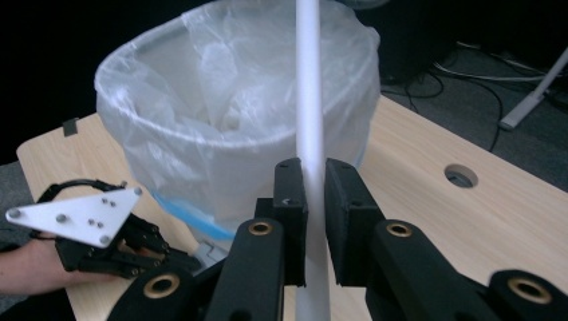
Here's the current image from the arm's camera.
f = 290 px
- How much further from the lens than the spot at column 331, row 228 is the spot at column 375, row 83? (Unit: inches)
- 5.6 inches.
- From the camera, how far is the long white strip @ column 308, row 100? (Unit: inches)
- 4.5 inches.
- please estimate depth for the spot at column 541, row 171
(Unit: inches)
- 51.9 inches.
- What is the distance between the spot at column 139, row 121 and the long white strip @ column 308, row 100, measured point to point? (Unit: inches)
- 4.4 inches.
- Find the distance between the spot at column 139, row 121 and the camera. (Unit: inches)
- 6.8 inches.
